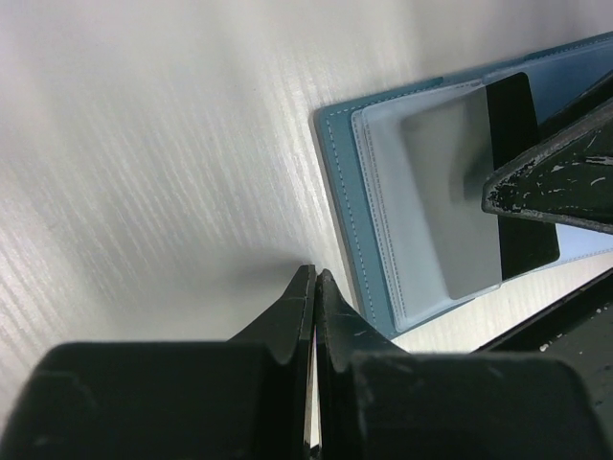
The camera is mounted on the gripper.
### Am I right that the point at (454, 136) is closer to the camera than the point at (73, 295), or not? Answer yes or no.
No

### How far away from the viewer does the point at (68, 275) sit? Answer in m.
0.121 m

### Tell me the distance from the viewpoint to the point at (97, 175). Answer in m.
0.118 m

### What's the z-distance of the point at (2, 223) from the camera? Answer in m.
0.112 m

### Give the 3D distance separating the point at (454, 136) and the point at (283, 64). Answer in m.
0.075 m

### From the viewpoint of this shot, is the point at (283, 64) under 0.3 m away? Answer yes or no.
Yes

